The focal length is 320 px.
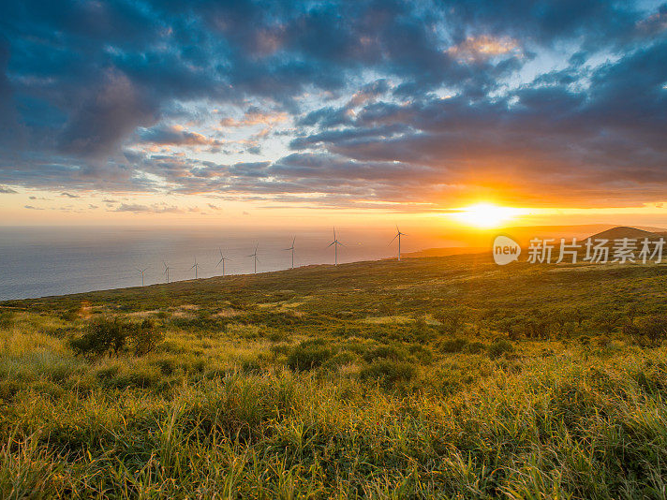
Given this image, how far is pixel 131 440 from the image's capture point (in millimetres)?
4086

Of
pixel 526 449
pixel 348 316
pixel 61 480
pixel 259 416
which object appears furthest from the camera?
pixel 348 316

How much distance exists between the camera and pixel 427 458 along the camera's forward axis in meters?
3.99

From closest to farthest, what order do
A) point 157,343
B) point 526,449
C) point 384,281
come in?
point 526,449 → point 157,343 → point 384,281

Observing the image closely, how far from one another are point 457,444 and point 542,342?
629 inches

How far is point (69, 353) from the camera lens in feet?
35.0

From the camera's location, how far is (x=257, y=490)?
328 cm

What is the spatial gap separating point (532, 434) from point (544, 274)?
181 feet

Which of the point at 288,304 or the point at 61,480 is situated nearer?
the point at 61,480

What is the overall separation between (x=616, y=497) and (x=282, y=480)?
333 centimetres

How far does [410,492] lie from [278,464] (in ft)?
4.92

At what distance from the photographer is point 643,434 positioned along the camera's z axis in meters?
3.79

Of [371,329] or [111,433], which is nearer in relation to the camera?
[111,433]

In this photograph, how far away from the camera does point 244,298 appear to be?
5391 cm

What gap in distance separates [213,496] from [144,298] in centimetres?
6038

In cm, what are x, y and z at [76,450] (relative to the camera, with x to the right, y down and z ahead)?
(-343, 269, 412)

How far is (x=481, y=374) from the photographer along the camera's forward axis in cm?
1007

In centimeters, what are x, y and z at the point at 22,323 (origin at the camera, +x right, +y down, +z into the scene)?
(-1719, 412, 1704)

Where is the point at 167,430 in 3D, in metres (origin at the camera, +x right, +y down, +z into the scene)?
(-2.13, 2.32, 3.99)

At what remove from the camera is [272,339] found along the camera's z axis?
702 inches

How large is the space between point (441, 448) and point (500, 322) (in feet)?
77.9

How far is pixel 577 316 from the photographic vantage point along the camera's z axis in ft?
78.0

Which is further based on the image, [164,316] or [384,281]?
[384,281]
